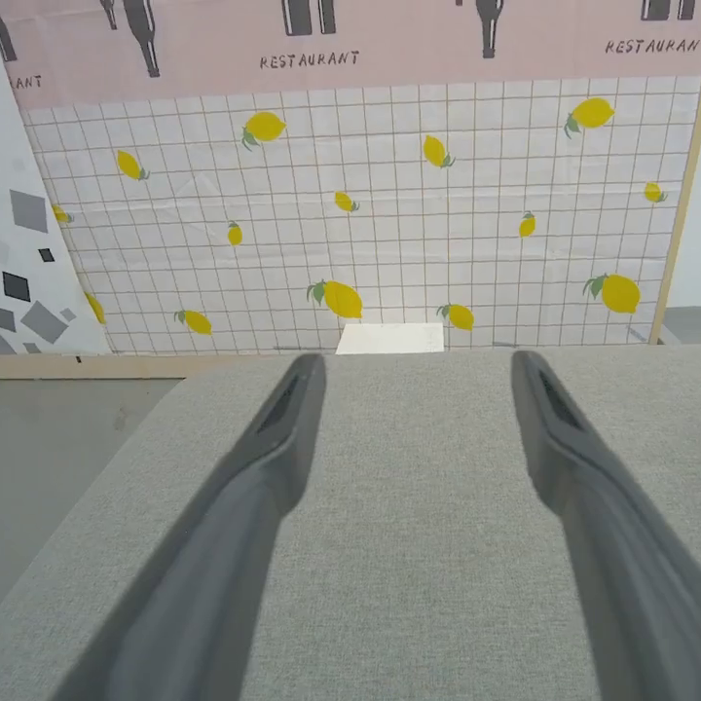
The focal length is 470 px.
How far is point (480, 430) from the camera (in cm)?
39.4
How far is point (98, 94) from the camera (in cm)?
84.7
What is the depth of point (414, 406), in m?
0.431
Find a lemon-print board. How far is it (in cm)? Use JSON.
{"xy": [372, 178], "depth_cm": 90.0}
